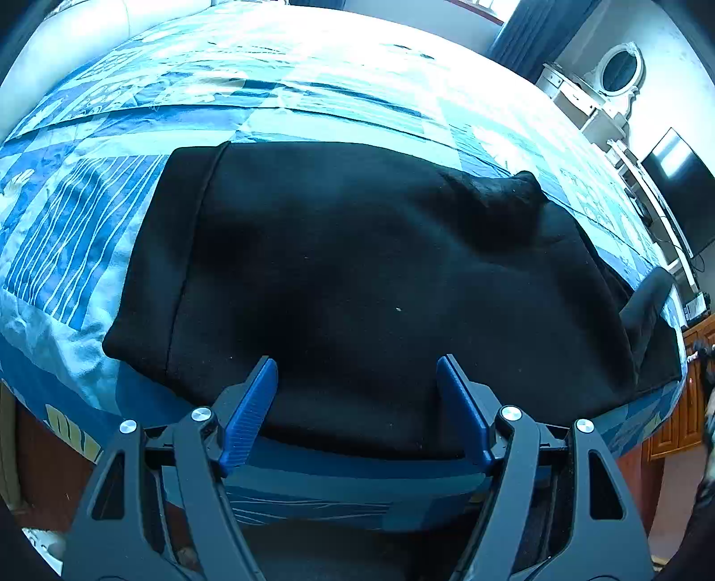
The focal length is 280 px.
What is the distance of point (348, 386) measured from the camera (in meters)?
0.110

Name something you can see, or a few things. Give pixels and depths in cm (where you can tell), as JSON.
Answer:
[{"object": "dark TV", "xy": [679, 188]}, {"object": "oval mirror", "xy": [619, 72]}, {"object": "blue patterned bedspread", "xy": [291, 94], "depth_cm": 25.2}]

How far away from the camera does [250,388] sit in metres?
0.085

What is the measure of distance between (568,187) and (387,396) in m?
0.466

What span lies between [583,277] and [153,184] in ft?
1.157

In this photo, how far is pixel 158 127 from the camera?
0.619 feet

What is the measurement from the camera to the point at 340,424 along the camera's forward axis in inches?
4.07

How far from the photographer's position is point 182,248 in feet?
0.383

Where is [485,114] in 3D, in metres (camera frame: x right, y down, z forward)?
(0.225, -0.308, 0.374)

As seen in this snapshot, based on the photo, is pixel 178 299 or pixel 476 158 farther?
pixel 476 158

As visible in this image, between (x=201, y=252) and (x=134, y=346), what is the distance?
0.184 feet

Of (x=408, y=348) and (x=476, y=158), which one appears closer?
(x=408, y=348)

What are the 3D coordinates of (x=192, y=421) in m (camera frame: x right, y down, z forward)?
(-0.048, 0.039, 0.064)

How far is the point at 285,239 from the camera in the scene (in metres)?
0.127

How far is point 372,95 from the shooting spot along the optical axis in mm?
287

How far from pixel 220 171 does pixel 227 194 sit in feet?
0.063

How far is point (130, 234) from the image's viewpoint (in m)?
0.134
